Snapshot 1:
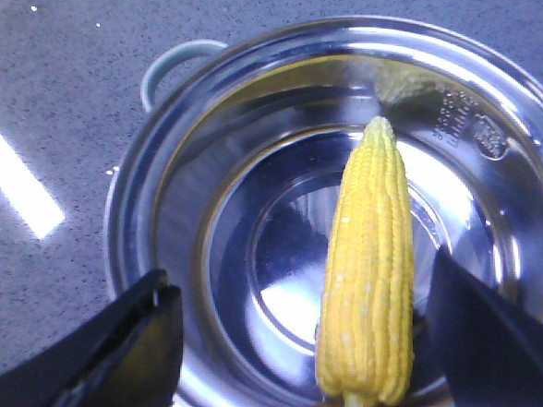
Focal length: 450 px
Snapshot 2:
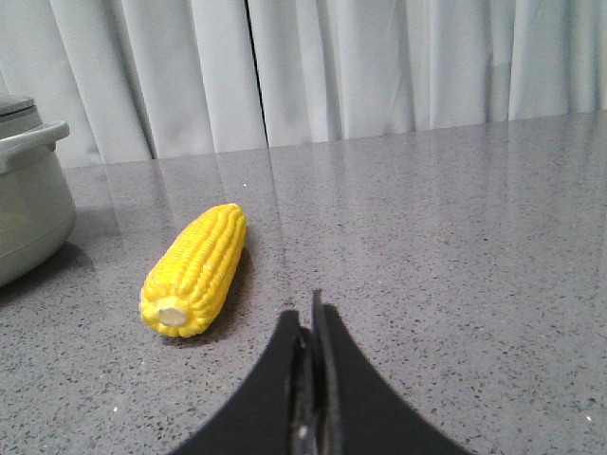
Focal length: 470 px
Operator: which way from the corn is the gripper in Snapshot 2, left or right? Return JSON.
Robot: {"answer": "right"}
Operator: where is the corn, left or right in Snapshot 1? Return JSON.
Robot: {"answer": "right"}
